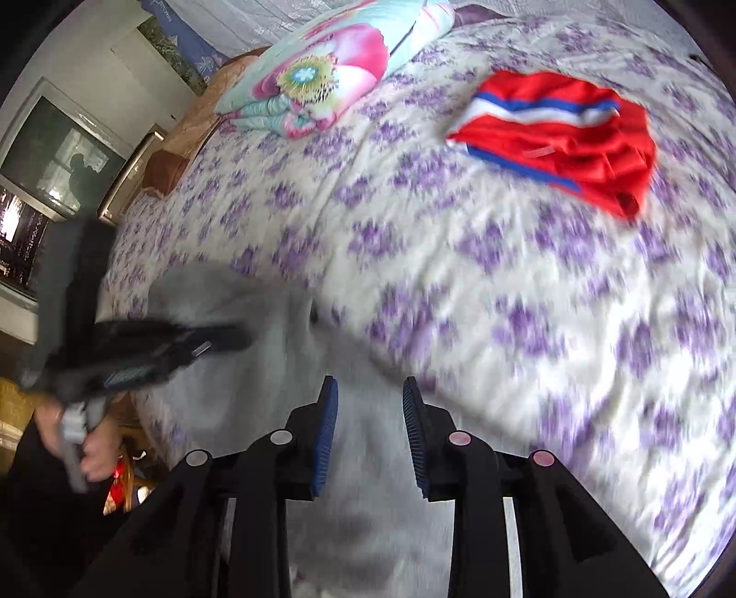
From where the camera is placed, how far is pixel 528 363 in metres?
0.176

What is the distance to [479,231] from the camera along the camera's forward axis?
224 mm

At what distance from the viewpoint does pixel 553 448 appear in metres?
0.152

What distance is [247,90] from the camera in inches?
14.14

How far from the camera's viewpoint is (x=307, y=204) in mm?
320

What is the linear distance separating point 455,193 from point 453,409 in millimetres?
193

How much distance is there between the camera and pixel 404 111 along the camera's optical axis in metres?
0.312

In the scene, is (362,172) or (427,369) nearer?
(427,369)

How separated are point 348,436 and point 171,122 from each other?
1.842 meters

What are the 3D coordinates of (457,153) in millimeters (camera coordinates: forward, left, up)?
(260, -94, 171)

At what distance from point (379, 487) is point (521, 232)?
227 millimetres

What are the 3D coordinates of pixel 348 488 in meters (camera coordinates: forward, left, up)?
(0.178, 0.016, -0.128)

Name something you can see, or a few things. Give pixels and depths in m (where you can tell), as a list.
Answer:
- window [60, 152]
- folded flowered quilt [331, 74]: 0.283 m

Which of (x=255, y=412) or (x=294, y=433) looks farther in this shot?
(x=255, y=412)

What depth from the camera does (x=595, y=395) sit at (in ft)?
0.492

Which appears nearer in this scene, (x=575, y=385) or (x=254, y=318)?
(x=575, y=385)

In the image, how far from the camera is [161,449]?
30.2 cm

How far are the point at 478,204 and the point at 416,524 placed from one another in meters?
0.265
